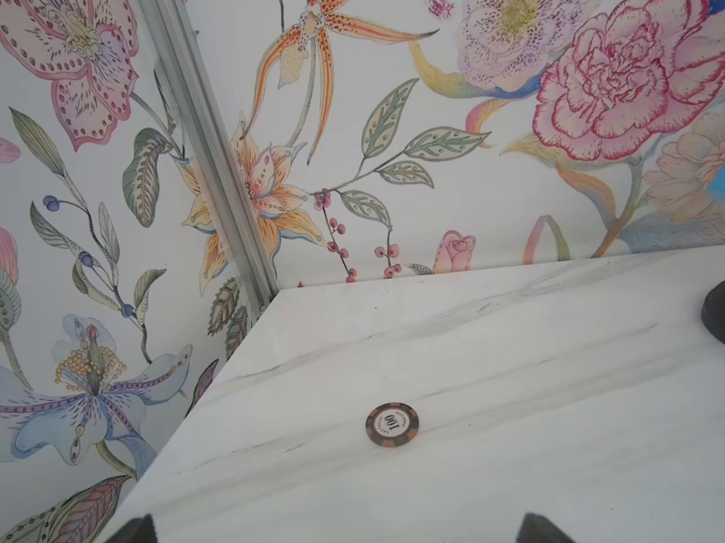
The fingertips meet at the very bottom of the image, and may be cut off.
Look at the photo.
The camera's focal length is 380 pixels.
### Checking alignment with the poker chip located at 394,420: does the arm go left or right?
Right, no doubt.

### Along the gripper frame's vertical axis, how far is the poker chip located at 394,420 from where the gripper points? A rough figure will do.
Move 0.10m down.

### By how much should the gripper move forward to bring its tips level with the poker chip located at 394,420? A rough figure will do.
0.17m forward.

